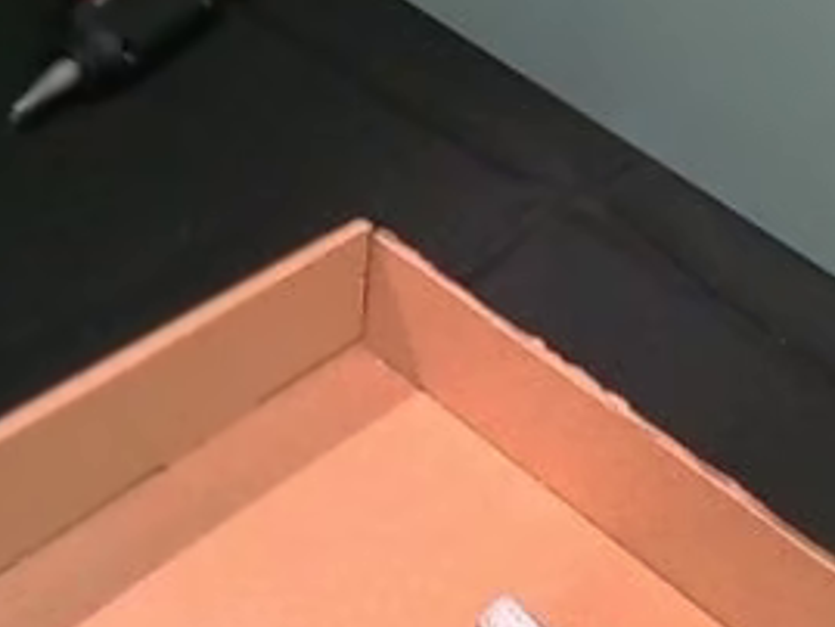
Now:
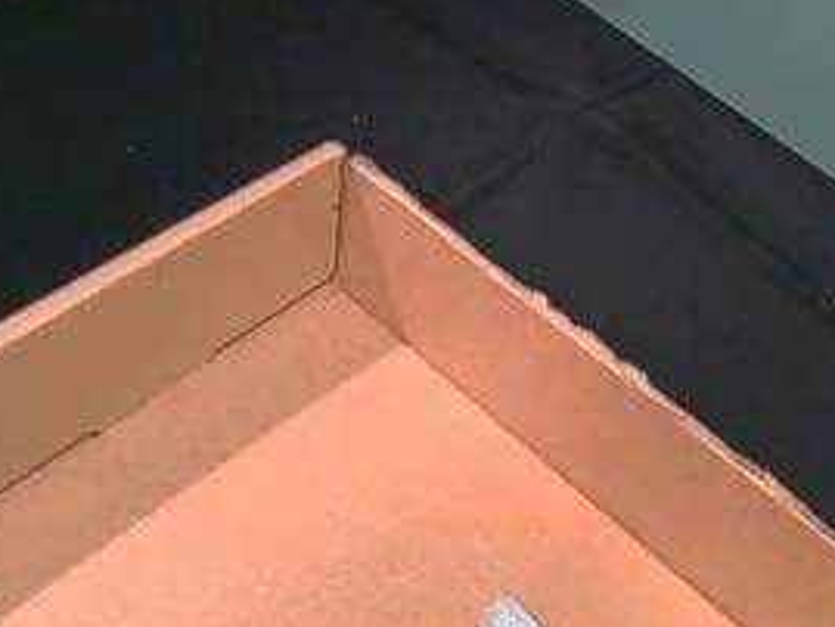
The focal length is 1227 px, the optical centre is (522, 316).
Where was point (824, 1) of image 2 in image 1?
[794, 99]
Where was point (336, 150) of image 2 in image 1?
[364, 225]
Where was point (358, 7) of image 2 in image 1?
[374, 112]
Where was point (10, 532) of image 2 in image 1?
[95, 546]
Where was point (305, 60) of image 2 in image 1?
[330, 157]
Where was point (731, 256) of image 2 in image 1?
[702, 313]
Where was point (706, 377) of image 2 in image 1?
[682, 415]
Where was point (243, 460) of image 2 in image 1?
[288, 487]
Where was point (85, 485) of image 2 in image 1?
[156, 508]
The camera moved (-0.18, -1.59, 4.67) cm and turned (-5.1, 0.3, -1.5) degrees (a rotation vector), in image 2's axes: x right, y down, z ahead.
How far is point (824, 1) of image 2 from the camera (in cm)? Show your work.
Same point in image 1: (794, 99)
Lens distortion: small
Corrected for the turn = (794, 99) rotated by (5.1, -0.3, 1.5) degrees = (800, -8)
Shift in x = 800 - 824 = -24 px
Pixels from centre = 800 - 522 = 278 px
Depth = (focal length * move right - pixels from centre * move ahead) / shift = (1227 * (-0.18) - 278 * 4.67) / (-24) = (-220.86 - 1298.26) / (-24) = -1519.12 / (-24) = 63.3 cm
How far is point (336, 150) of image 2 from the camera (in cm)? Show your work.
Same point in image 1: (364, 225)
Lens distortion: small
Corrected for the turn = (364, 225) rotated by (5.1, -0.3, 1.5) degrees = (360, 110)
Shift in y = 110 - 150 = -40 px
Pixels from centre = 110 - 316 = -206 px
Depth = (focal length * move down - pixels from centre * move ahead) / shift = (1227 * (-1.59) - (-206) * 4.67) / (-40) = (-1950.93 - (-962.02)) / (-40) = -988.91 / (-40) = 24.7 cm
